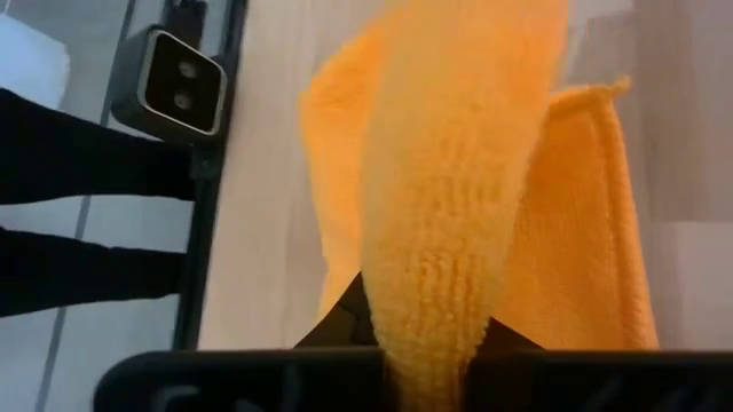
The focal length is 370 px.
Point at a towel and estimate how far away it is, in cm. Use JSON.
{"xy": [472, 188], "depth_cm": 6.6}
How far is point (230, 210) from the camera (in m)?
0.201
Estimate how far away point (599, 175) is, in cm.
12.1
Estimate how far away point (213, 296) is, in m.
0.193
